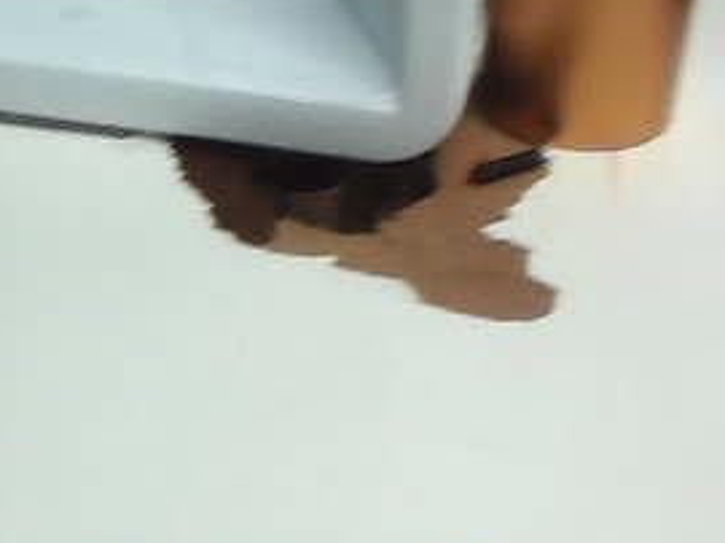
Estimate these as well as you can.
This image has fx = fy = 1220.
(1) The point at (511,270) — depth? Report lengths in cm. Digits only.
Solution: 24.5
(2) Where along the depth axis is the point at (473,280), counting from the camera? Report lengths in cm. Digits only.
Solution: 24.1
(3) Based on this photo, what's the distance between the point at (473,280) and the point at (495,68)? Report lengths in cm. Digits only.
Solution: 6.5
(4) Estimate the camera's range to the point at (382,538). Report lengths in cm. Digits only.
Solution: 18.9
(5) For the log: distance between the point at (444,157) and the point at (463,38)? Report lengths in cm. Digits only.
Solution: 3.3
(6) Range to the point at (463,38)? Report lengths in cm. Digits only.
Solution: 25.5
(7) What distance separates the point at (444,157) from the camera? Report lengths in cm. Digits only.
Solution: 27.9
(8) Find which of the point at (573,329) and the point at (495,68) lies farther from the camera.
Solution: point at (495,68)
